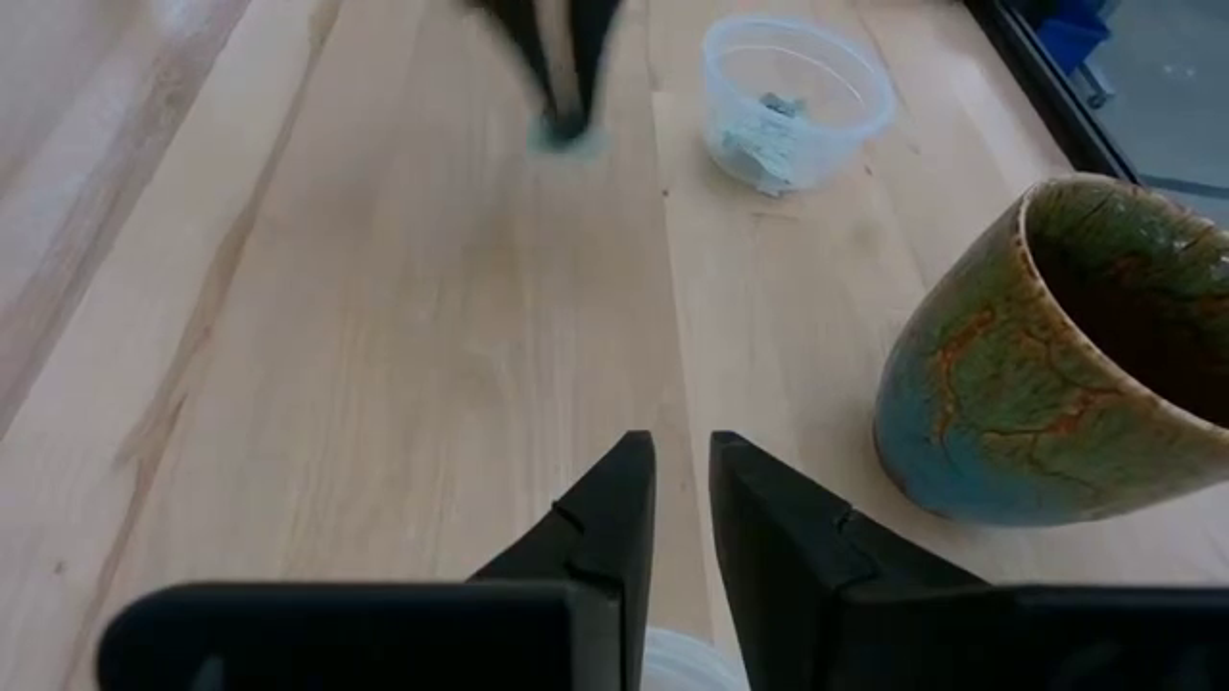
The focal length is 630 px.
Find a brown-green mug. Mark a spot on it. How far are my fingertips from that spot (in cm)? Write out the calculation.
Where the fingertips would meet: pixel (678, 456), depth ~ 10.9 cm
Brown-green mug: pixel (1051, 409), depth ~ 17.3 cm
Forward = object depth - fingertip depth = 17.3 - 10.9 = 6.4 cm
Right of the fingertips ~ 11.1 cm
Down from the fingertips ~ -0.2 cm
Total distance = sqrt(forward**2 + right**2 + down**2) = sqrt(6.4**2 + 11.1**2 + (-0.2)**2) = 12.8 cm
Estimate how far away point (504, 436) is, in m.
0.23
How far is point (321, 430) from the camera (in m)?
0.22
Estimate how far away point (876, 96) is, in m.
0.34
